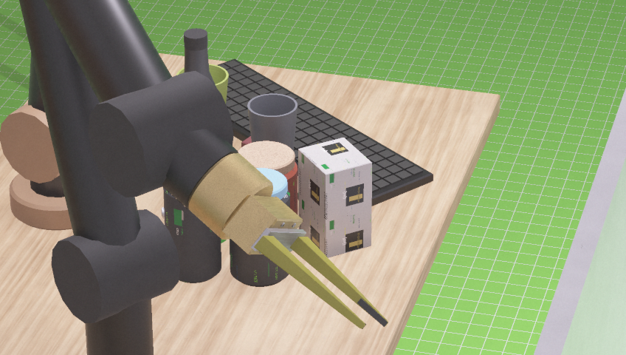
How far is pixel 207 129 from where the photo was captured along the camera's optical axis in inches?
87.67

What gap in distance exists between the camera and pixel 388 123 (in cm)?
321.8

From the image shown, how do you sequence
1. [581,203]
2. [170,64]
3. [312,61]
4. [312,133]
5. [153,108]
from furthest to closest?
[312,61], [581,203], [170,64], [312,133], [153,108]

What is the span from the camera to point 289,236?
221.8 centimetres

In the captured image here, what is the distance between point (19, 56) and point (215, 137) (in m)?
2.628

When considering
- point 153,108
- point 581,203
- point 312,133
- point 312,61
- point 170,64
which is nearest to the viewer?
point 153,108

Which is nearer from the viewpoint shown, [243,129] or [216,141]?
[216,141]

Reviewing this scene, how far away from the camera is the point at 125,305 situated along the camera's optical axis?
2510mm

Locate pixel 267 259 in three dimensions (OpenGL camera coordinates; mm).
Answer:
(-55, -99, -2828)

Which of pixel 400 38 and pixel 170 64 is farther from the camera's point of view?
pixel 400 38

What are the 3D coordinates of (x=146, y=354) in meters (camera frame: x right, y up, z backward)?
(-0.183, -0.195, -2.572)

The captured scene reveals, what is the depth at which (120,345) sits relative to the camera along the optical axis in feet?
8.353

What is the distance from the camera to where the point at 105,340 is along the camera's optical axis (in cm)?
254.6

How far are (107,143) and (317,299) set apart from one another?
0.651 metres

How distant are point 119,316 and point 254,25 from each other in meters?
2.435

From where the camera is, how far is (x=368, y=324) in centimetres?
277.9

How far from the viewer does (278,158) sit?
2931 mm

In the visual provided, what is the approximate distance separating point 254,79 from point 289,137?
0.293 meters

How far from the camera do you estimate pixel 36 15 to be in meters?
2.430

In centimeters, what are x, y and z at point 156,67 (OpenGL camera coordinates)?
(-15.1, 10.6, -226.5)

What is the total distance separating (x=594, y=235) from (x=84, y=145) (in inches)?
28.59

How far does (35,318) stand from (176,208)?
0.213m

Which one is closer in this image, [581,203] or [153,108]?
[153,108]
